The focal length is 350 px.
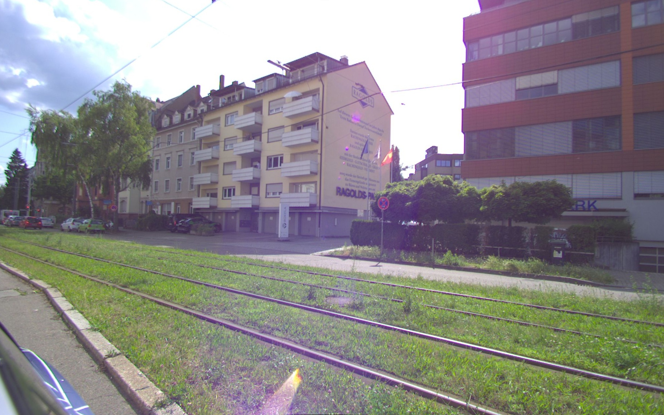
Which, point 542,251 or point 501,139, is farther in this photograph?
point 501,139

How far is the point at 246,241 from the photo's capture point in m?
27.5

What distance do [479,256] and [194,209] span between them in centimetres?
3448

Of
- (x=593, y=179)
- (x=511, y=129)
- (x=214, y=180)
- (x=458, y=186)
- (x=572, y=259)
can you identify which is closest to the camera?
(x=572, y=259)

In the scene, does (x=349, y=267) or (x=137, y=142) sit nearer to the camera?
(x=349, y=267)

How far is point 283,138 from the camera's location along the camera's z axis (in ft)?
107

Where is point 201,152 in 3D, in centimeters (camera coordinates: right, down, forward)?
(-1518, -632, 4169)

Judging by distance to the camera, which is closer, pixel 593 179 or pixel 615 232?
pixel 615 232

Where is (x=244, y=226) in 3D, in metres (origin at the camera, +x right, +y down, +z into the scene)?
(-9.14, 2.16, 38.21)

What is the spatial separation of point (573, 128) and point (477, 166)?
759cm

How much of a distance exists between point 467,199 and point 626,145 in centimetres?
1795

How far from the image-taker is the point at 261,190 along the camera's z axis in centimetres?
3604

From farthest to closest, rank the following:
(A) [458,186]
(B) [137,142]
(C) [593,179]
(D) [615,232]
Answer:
(B) [137,142], (C) [593,179], (D) [615,232], (A) [458,186]

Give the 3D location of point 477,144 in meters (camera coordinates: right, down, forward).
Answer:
(13.71, -5.47, 31.35)

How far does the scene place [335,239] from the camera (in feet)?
103

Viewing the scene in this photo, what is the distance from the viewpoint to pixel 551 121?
28.3 metres

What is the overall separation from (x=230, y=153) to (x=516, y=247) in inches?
1256

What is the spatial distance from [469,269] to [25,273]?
44.5ft

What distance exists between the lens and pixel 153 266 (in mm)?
10355

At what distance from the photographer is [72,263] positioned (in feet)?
34.2

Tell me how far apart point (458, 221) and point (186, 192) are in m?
37.3

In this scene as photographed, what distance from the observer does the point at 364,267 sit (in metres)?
13.2

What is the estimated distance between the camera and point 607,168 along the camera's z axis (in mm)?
26152
